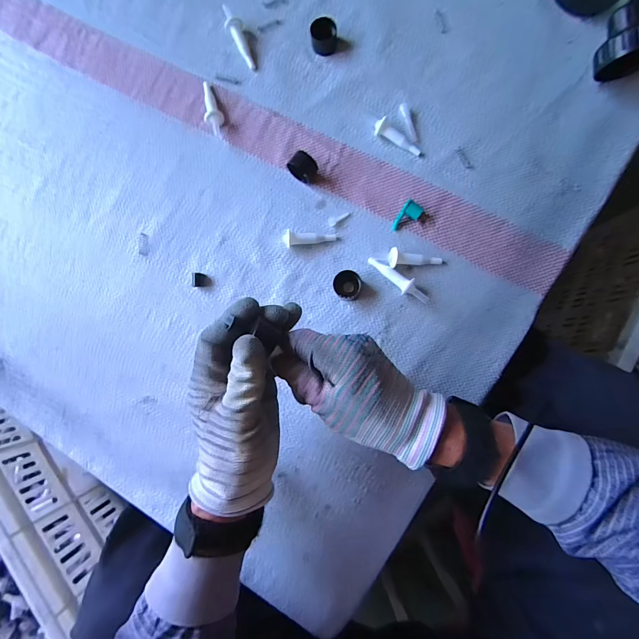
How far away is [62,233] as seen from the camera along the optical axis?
1.351 ft

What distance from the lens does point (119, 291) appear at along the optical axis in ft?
1.320

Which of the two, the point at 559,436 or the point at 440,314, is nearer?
the point at 559,436

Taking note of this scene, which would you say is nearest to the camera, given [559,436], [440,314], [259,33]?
[559,436]

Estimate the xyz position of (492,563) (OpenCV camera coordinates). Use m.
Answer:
(0.195, 0.275, 0.377)

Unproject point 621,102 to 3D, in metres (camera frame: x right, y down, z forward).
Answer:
(0.335, -0.240, 0.371)

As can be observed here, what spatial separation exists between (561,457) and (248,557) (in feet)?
1.070

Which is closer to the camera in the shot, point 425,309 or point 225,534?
point 225,534

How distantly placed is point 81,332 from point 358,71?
452mm

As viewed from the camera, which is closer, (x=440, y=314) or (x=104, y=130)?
(x=440, y=314)

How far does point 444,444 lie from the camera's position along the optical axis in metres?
0.238

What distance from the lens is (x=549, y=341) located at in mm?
367

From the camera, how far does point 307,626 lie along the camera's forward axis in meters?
0.356

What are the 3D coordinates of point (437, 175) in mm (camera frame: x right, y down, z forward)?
(133, -162, 377)

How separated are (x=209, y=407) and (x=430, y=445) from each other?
16.1 centimetres

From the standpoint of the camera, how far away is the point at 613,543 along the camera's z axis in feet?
0.721

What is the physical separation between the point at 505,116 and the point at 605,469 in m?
0.366

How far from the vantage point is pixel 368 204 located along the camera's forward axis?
1.255 ft

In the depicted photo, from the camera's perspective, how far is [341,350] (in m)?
0.238

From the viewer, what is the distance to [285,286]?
0.384 m

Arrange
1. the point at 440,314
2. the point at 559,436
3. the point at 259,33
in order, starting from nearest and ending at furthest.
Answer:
the point at 559,436
the point at 440,314
the point at 259,33

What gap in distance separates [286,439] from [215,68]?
1.476ft
